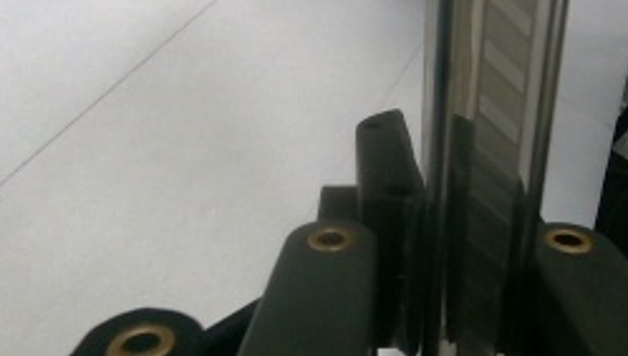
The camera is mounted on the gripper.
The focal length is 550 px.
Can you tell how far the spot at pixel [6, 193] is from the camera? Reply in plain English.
The spot at pixel [6, 193] is at a depth of 19.5cm.
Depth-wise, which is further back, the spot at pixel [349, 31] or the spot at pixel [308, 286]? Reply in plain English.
Ranking the spot at pixel [349, 31] and the spot at pixel [308, 286] by depth, the farther comes out as the spot at pixel [349, 31].
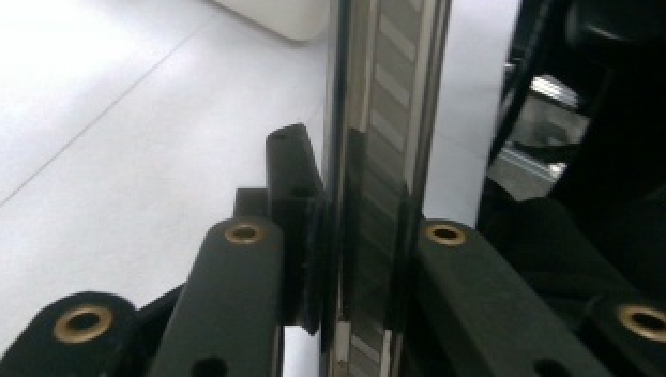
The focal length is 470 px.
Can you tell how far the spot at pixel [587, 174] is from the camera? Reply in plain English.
The spot at pixel [587, 174] is at a depth of 41.3cm.
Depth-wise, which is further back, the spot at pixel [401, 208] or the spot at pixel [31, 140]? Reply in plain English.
Ranking the spot at pixel [401, 208] and the spot at pixel [31, 140] by depth, the farther comes out as the spot at pixel [31, 140].
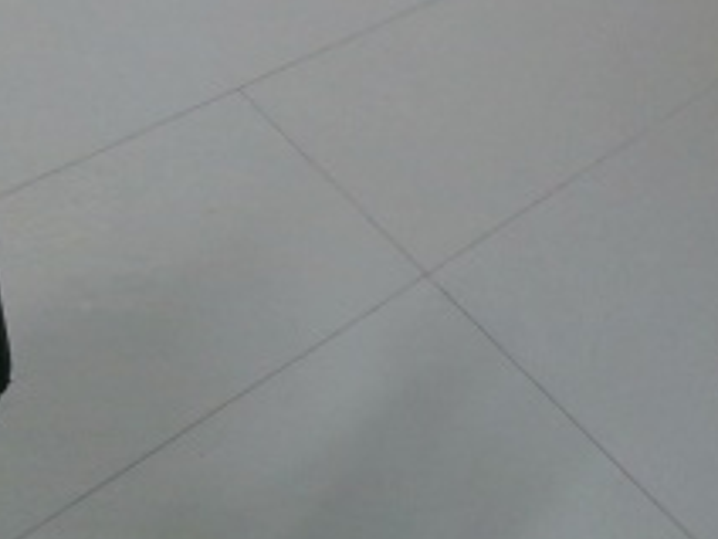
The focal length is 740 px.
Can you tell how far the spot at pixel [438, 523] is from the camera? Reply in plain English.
The spot at pixel [438, 523] is at a depth of 16.6cm.
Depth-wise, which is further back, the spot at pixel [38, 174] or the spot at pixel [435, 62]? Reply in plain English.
Ranking the spot at pixel [38, 174] and the spot at pixel [435, 62] by depth, the farther comes out as the spot at pixel [435, 62].
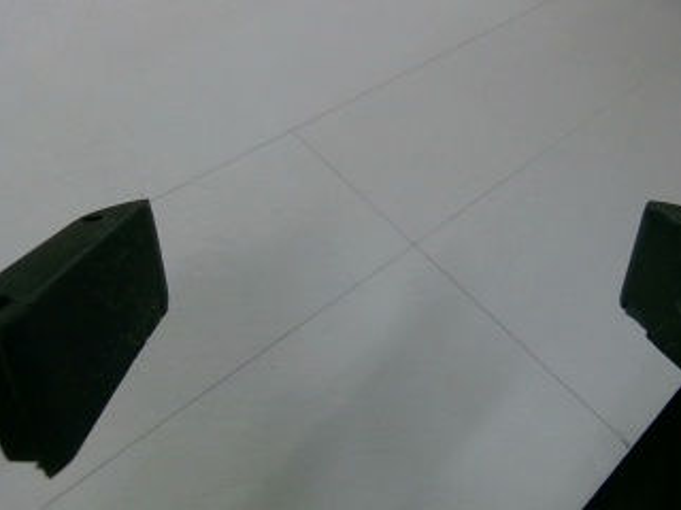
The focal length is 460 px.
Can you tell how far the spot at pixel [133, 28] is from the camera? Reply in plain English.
The spot at pixel [133, 28] is at a depth of 29.5cm.
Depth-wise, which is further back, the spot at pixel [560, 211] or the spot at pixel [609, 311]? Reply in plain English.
Ranking the spot at pixel [560, 211] and the spot at pixel [609, 311] by depth, the farther comes out as the spot at pixel [560, 211].
